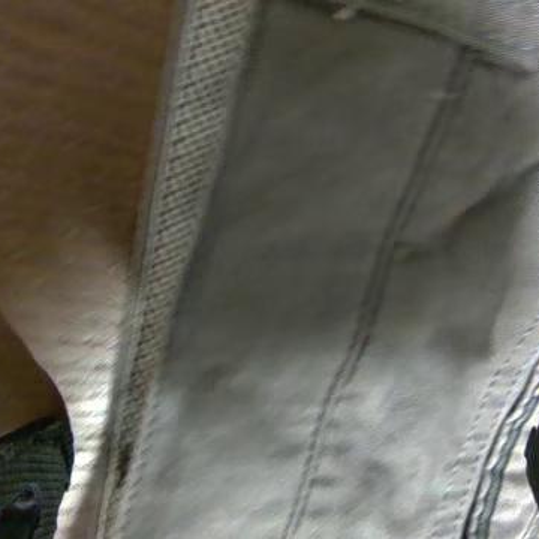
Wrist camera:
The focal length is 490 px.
Looking at this photo, what's the depth of the grey cloth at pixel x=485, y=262 (millimetres)? Tell me briefly.
113 millimeters from the camera.
Which direction, left or right, aligns the end effector with the grey cloth? Tell me briefly.
Easy: right.
My hand camera: how far up or down to the grey cloth from my aim (millimetres)? Tell me briefly.
24 millimeters up relative to the gripper axis.
